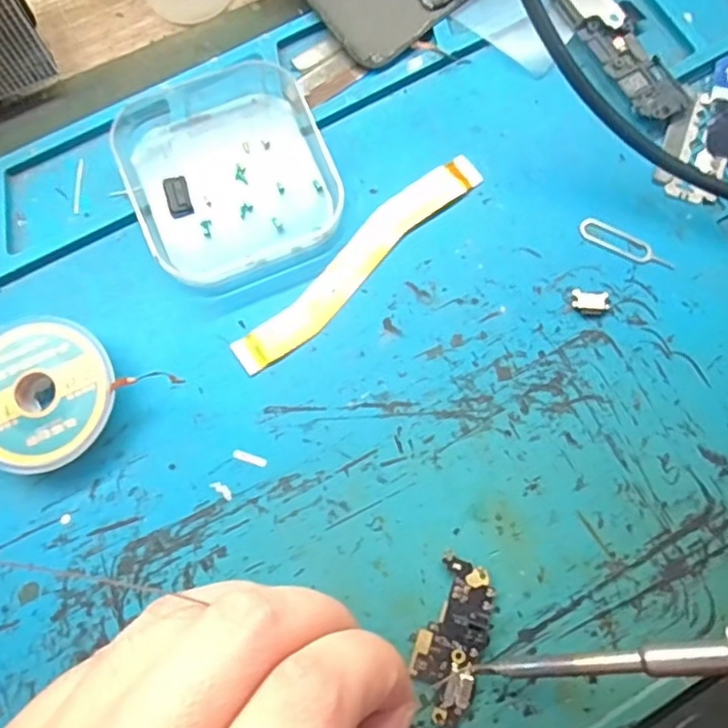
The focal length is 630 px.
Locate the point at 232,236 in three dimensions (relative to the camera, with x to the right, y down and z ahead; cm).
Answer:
(-4.4, -4.2, 20.8)

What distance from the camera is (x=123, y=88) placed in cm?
22.5

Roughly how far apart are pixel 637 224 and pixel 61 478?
0.663 feet

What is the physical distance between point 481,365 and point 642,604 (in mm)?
84

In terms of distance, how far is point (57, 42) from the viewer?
0.765 feet

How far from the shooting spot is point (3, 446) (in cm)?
18.2

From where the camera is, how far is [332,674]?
0.126 metres

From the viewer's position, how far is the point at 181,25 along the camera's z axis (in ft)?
0.774

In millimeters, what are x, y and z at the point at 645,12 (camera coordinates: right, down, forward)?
(104, -129, 231)

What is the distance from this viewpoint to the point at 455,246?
0.689ft

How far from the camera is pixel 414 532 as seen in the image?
0.188 metres

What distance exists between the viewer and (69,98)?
0.225 metres

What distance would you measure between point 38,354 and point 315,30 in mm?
146

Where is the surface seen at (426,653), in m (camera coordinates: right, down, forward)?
(0.018, 0.082, 0.178)

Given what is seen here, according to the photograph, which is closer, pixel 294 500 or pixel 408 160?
pixel 294 500

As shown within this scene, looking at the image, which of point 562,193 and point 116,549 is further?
point 562,193

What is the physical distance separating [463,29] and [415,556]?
0.181m

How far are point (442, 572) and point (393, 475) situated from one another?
0.032 m

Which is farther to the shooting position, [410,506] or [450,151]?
[450,151]

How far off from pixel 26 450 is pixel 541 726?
166 millimetres

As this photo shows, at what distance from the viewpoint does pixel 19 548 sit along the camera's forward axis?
186 mm
